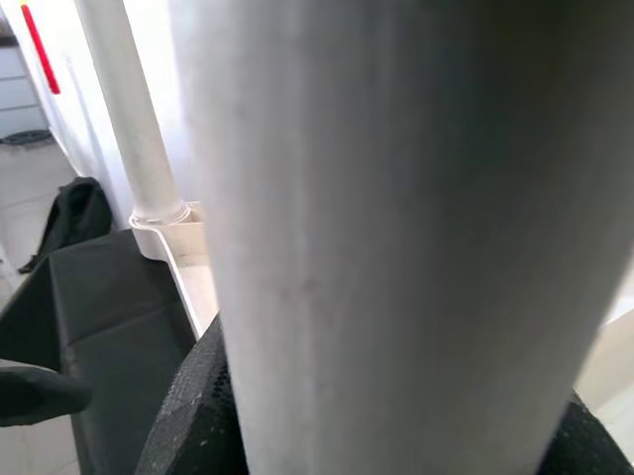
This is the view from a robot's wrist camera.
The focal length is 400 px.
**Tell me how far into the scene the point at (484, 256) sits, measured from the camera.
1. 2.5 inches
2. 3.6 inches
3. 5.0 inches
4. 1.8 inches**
4

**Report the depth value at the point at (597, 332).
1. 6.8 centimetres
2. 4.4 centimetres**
1

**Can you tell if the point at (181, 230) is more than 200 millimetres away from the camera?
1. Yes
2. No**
1

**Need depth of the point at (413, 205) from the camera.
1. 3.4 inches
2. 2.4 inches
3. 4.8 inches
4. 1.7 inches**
4

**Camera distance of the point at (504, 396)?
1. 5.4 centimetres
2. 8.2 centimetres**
1

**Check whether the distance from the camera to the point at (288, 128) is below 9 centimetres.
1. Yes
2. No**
1

